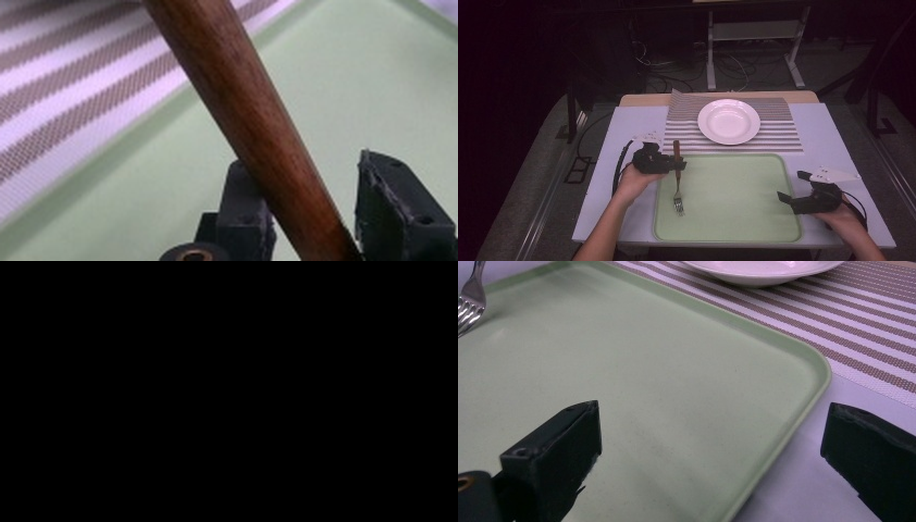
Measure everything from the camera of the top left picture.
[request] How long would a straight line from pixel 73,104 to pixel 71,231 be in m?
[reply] Best guess: 0.066 m.
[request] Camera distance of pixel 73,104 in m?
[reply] The depth is 0.211 m.
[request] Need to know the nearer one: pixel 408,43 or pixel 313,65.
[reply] Pixel 313,65 is nearer.
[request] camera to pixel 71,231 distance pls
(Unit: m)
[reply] It's roughly 0.169 m from the lens.
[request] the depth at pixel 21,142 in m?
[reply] I'd say 0.191 m.
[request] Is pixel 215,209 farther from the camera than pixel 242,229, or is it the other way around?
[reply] Looks like pixel 215,209.
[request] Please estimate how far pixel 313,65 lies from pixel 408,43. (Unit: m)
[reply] They're about 0.100 m apart.
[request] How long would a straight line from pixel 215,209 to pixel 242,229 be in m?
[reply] Close to 0.118 m.
